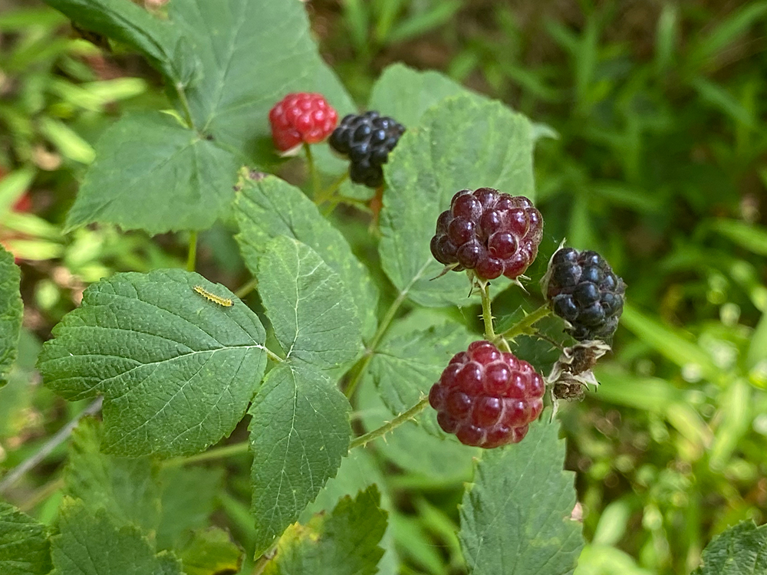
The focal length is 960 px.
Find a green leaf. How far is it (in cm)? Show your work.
Position in the image: (159, 360)
Edge pixels: (45, 343), (261, 376)
Size in the image = √((261 − 45)² + (376 − 343)²) = 219 px
True size ≈ 2.5 cm
Depth = focal length × true size ÷ size in the image = 960 × 2.5 ÷ 219 = 11.0 cm
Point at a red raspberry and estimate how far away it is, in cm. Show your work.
Position in the image: (487, 396)
Edge pixels: (429, 396), (542, 396)
Size in the image = 542 − 429 = 113 px
True size ≈ 1.3 cm
Depth = focal length × true size ÷ size in the image = 960 × 1.3 ÷ 113 = 11.0 cm
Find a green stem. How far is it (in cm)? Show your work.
Position in the image: (374, 343)
Edge pixels: (347, 397), (403, 291)
Size in the image = √((403 − 347)² + (397 − 291)²) = 120 px
True size ≈ 1.7 cm
Depth = focal length × true size ÷ size in the image = 960 × 1.7 ÷ 120 = 13.6 cm
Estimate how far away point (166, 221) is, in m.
0.139
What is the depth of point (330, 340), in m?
0.116
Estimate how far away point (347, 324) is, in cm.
11.7
